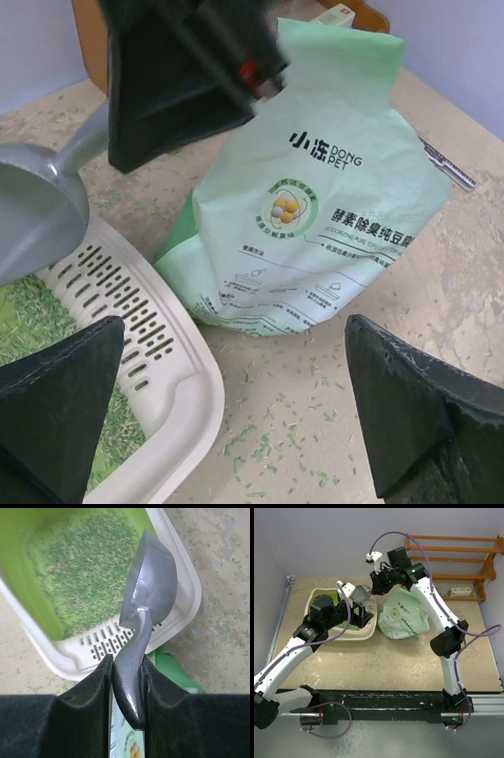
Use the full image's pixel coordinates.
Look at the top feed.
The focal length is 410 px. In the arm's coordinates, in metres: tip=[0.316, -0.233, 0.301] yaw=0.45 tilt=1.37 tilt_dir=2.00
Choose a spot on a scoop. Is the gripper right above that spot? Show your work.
Scoop: at (4, 215)
Where the gripper would land: (209, 414)
Error right in the image ≈ -0.142 m
Error up in the image ≈ 0.102 m
Image right, in the arm's axes = (cos(yaw), sin(yaw)) = (cos(0.45), sin(0.45)) = (0.900, 0.435)
Image up, in the arm's axes = (-sin(yaw), cos(yaw)) = (-0.435, 0.900)
Move = error right * image right + error up * image up = -0.142 * (0.900, 0.435) + 0.102 * (-0.435, 0.900) = (-0.172, 0.030) m
Goal = tip + move = (0.316, -0.233) + (-0.172, 0.030) = (0.144, -0.203) m
Distance to move = sqrt((-0.172)^2 + 0.030^2) = 0.175 m
Lined up (within 0.02 m)? 0.175 >= 0.02, so no
